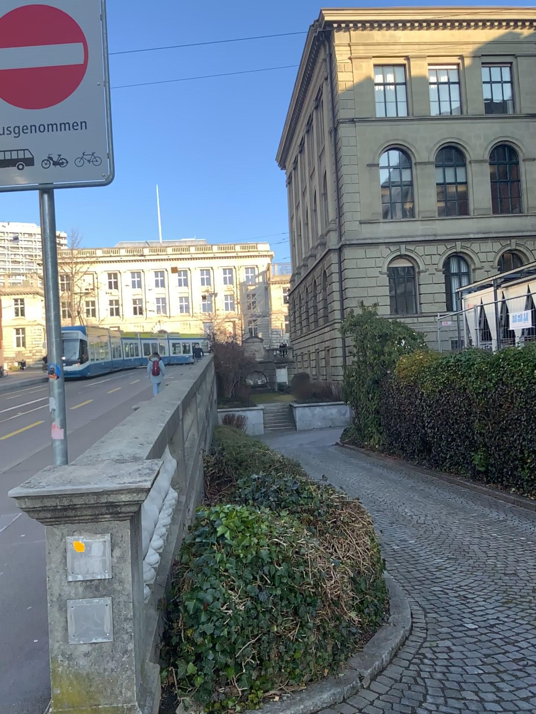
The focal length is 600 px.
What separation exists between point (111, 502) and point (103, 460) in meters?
0.41

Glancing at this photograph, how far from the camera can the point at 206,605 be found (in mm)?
2811

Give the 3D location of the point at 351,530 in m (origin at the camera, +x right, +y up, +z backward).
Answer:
(0.62, -1.31, -4.32)

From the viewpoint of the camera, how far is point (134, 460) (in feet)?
8.74

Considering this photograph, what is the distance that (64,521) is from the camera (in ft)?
7.59

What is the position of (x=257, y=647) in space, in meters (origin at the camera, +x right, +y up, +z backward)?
(-0.05, -1.44, -2.88)

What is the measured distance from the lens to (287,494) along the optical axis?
4.62m

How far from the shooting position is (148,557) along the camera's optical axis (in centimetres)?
256

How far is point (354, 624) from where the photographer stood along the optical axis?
11.8 feet

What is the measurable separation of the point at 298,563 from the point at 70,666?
1240 mm

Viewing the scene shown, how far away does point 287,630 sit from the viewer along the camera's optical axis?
2.99m

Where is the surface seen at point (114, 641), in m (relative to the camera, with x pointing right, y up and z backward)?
(-0.59, -1.14, -2.32)

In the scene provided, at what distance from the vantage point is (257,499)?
182 inches

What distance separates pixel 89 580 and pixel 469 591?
3600 mm

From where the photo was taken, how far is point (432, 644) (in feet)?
12.7
